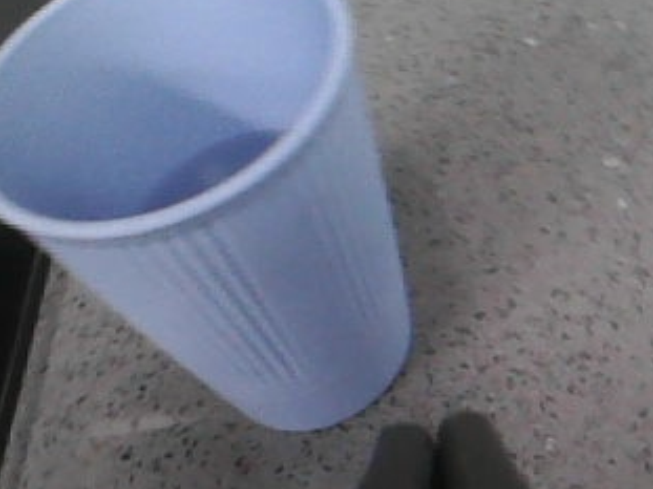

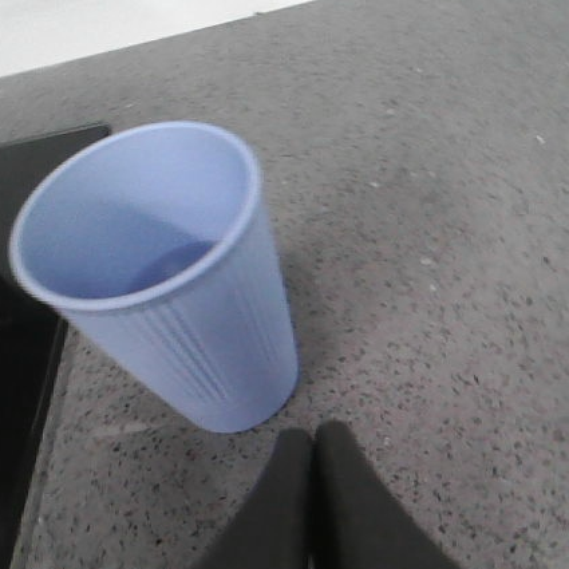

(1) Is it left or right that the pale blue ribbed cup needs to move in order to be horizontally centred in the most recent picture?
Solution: right
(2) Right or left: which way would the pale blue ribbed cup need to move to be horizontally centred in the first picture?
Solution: right
